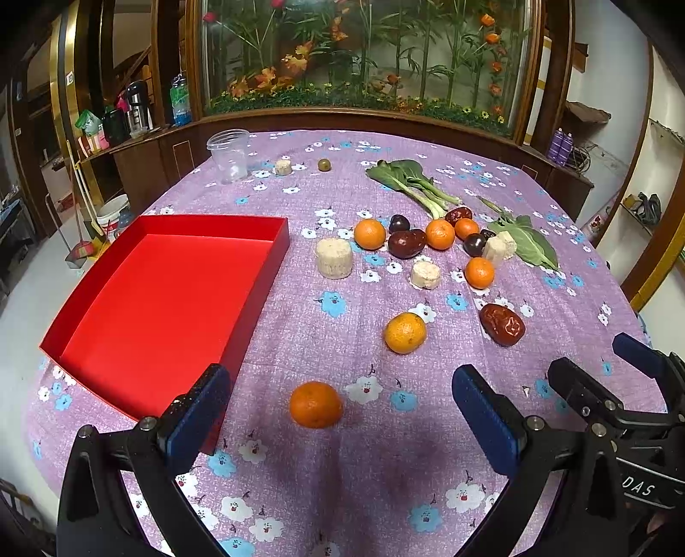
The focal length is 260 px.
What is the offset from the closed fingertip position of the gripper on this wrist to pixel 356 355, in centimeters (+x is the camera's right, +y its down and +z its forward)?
(1.2, 1.8, 7.2)

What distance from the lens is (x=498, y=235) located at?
29.5cm

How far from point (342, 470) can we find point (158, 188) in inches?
66.52

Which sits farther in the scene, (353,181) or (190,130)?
(190,130)

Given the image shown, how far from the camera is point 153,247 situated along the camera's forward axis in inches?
11.20

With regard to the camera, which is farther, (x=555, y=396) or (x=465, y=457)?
(x=555, y=396)

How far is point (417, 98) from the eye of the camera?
1064 mm

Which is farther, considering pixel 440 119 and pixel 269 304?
pixel 440 119

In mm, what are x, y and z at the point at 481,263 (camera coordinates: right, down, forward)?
(148, -27, 251)

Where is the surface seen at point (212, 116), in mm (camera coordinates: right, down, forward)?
(-706, -941, 1086)

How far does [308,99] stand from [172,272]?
4.143 feet

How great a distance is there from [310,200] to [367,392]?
0.284 metres

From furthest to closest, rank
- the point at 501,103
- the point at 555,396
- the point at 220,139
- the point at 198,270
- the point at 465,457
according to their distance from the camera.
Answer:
1. the point at 501,103
2. the point at 220,139
3. the point at 198,270
4. the point at 555,396
5. the point at 465,457

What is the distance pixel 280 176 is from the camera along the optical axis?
425 millimetres

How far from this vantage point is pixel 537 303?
0.249 meters

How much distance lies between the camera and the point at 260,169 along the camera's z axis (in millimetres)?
449

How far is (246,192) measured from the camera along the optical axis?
0.386m

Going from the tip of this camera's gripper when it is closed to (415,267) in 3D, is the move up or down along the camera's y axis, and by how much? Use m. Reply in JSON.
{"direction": "up", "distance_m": 0.056}

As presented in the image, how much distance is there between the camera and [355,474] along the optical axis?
139 mm

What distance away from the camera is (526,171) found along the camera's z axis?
1.135 m

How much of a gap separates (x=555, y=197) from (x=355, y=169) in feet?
4.729

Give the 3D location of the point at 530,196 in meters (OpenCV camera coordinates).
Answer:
(0.448, -0.219, 0.478)

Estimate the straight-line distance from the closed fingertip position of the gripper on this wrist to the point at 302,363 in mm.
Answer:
75

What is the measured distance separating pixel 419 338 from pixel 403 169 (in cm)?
35.7

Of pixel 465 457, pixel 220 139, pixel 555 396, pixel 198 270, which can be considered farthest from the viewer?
pixel 220 139

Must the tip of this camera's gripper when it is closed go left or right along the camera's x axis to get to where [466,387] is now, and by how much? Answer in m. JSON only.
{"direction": "right", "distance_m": 0.050}

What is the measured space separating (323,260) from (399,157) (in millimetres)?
419
